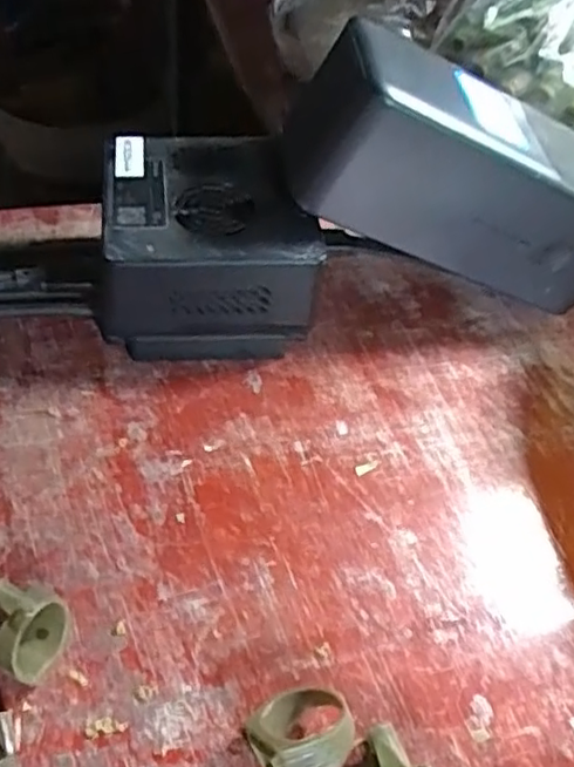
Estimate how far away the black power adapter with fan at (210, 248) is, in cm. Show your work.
Edge pixels: (101, 248), (326, 248)
Actual size ≈ 8.5 cm
Apparent size = 326 - 101 = 225 px
Focal length ≈ 740 px
Depth = focal length · actual size / apparent size = 740 · 8.5 / 225 = 28.0 cm
